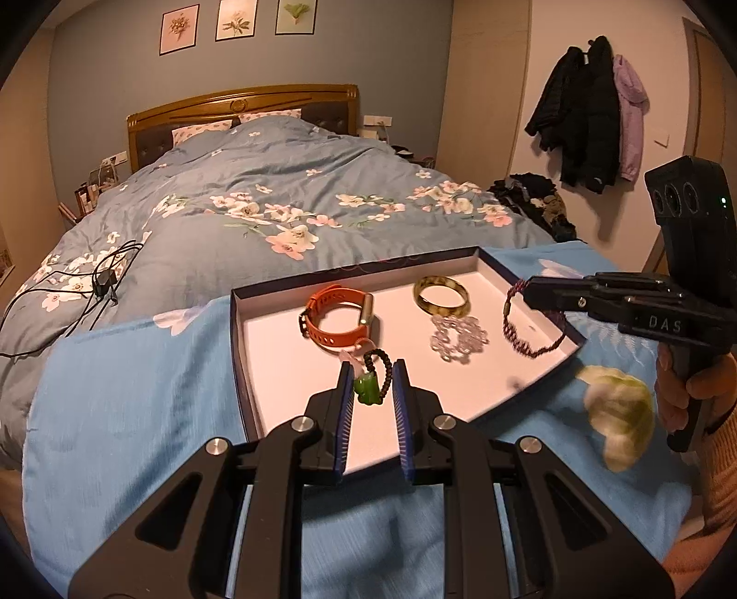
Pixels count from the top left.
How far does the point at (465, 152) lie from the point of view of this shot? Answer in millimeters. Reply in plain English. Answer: From the viewpoint of this photo, the point at (465, 152) is 2113mm away.
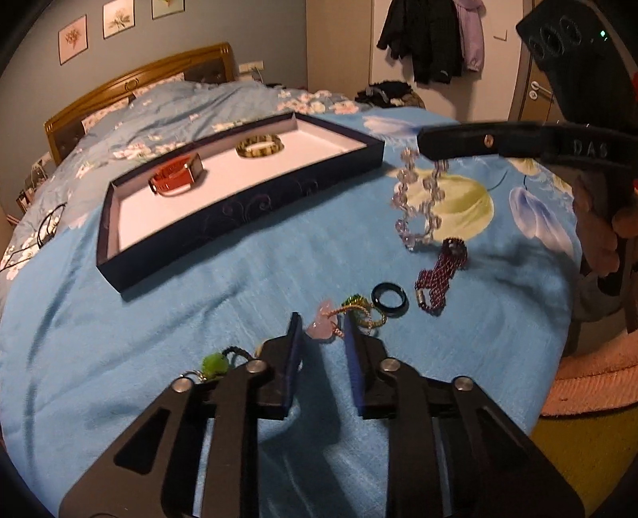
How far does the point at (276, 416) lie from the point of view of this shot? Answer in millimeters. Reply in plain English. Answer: From the viewpoint of this photo, the point at (276, 416) is 65mm away.
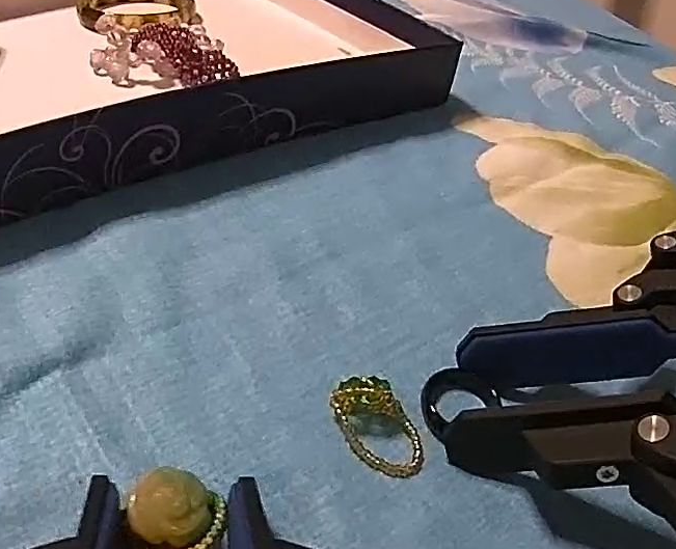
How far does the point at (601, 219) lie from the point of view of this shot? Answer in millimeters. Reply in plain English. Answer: From the viewpoint of this photo, the point at (601, 219) is 251mm away.
